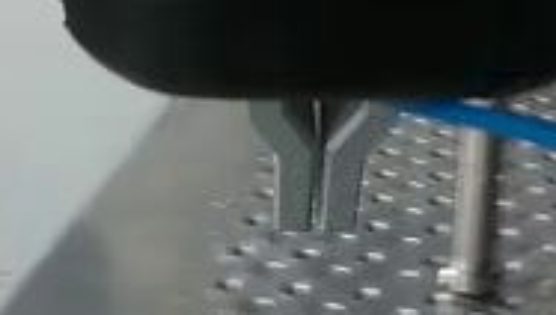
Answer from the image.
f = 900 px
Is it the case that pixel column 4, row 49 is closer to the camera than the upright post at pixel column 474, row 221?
no

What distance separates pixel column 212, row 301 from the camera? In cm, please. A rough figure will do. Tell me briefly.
Pixel column 212, row 301 is at a depth of 26 cm.

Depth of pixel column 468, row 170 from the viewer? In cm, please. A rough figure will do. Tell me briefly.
Measured from the camera, pixel column 468, row 170 is 24 cm away.

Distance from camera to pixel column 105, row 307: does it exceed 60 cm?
no

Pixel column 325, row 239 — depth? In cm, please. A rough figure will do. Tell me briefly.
The distance between the lens and pixel column 325, row 239 is 29 cm.

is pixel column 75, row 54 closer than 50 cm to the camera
no

